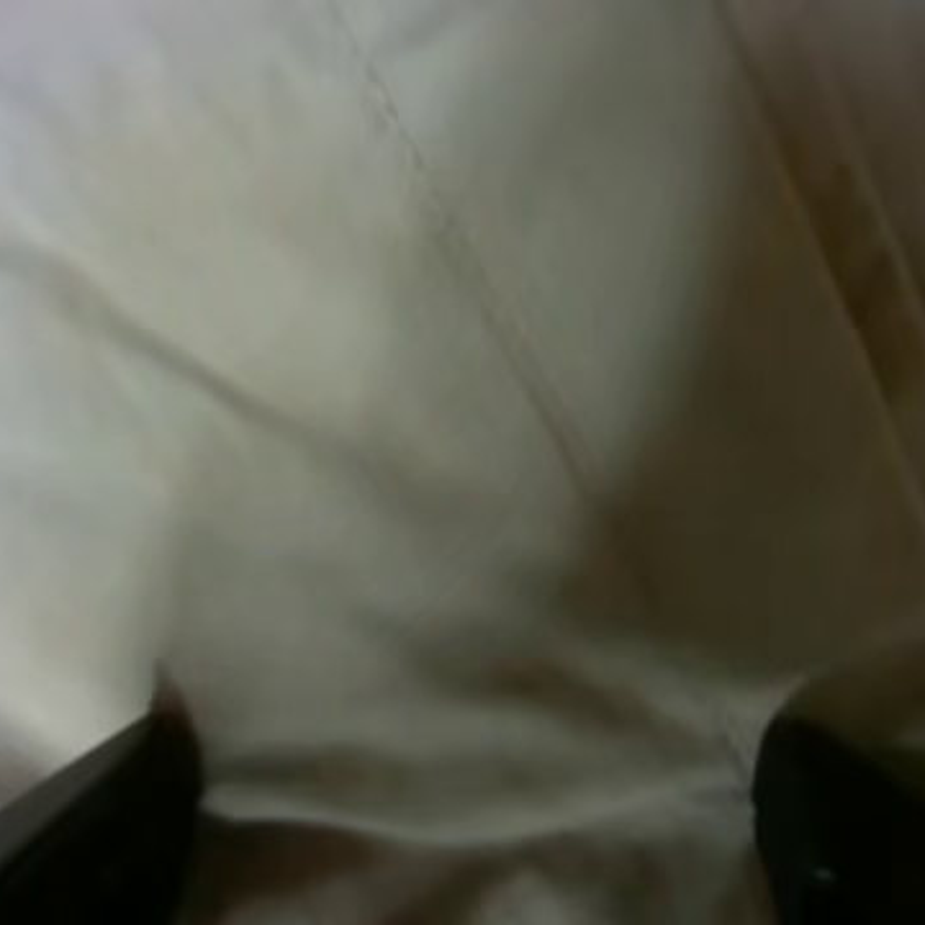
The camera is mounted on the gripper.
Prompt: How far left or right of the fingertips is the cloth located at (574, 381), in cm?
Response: Right 1 cm

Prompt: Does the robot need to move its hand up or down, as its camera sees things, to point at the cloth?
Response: Up

